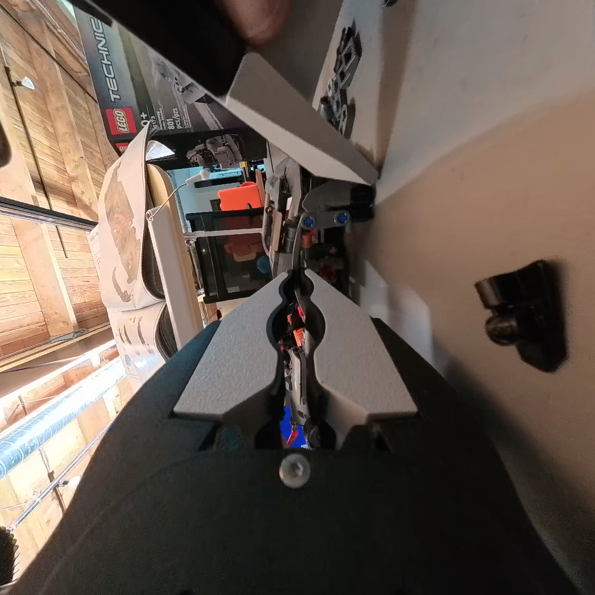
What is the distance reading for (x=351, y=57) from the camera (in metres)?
0.107

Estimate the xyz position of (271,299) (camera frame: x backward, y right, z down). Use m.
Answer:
(-0.106, -0.011, 0.001)

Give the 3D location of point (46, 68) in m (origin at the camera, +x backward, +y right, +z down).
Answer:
(-3.666, -3.680, -3.366)

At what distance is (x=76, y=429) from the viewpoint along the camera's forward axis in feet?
10.274

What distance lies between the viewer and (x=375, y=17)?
8.9cm

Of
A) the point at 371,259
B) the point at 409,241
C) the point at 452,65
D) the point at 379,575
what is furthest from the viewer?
the point at 371,259

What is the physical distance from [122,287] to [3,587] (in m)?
1.160

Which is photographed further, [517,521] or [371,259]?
[371,259]

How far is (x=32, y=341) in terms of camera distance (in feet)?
9.212

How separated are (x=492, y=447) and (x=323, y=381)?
0.134 feet

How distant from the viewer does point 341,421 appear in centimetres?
6.9

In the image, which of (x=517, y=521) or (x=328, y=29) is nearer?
(x=517, y=521)

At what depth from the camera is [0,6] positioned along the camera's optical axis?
311.7 cm

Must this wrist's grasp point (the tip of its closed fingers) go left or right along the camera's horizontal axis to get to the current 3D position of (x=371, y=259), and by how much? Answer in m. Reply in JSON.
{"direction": "right", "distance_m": 0.038}

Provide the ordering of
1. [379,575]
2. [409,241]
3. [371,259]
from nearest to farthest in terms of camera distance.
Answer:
[379,575] → [409,241] → [371,259]

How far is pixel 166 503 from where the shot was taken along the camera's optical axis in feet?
0.147

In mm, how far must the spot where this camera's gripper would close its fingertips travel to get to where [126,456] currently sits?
115

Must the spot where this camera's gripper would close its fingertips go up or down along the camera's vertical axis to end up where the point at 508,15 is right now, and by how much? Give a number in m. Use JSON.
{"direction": "up", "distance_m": 0.040}

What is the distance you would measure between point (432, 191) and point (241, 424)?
0.089m

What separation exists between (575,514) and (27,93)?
5.771m

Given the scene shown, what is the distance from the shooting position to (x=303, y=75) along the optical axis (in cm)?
8.2

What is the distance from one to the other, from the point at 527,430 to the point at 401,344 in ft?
0.116

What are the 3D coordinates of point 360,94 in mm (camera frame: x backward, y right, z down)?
(-109, 27, -88)

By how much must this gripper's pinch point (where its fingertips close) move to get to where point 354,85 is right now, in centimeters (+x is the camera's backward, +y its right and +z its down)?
(3.9, 2.5, -8.0)

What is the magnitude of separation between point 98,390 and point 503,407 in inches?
132.98

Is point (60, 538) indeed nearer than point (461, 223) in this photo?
Yes

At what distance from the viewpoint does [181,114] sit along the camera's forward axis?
1.383 ft
